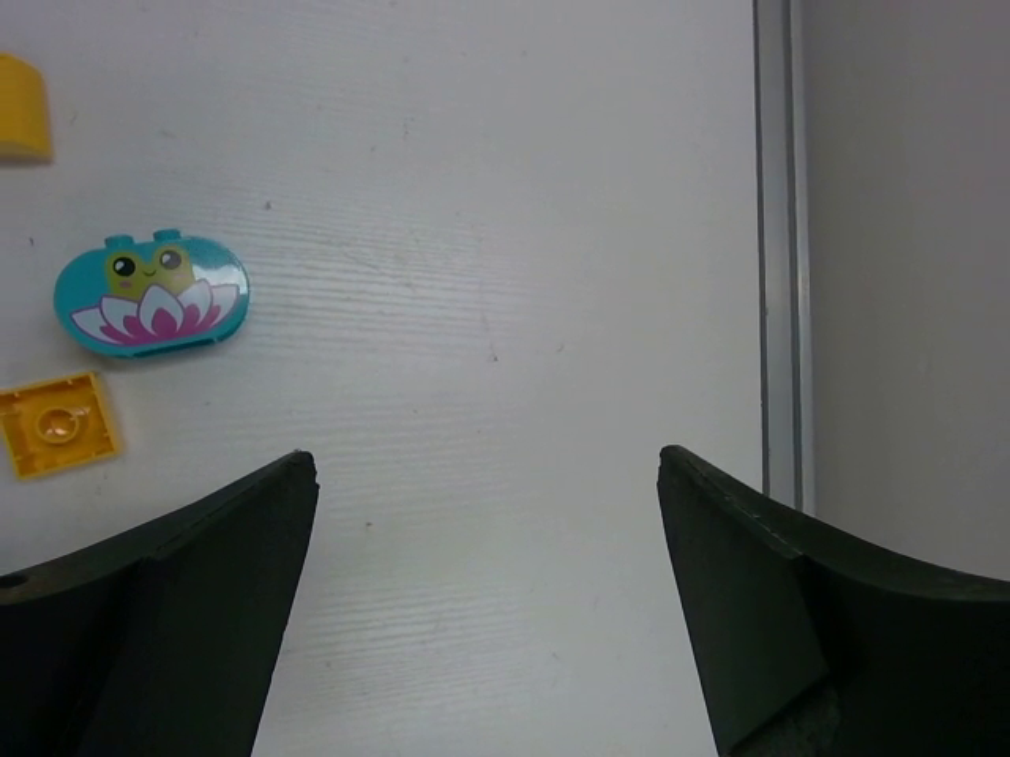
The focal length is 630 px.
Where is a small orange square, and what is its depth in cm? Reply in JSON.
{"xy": [57, 421], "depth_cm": 22.2}
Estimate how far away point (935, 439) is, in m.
0.370
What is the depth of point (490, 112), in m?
0.313
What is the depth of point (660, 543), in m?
0.351
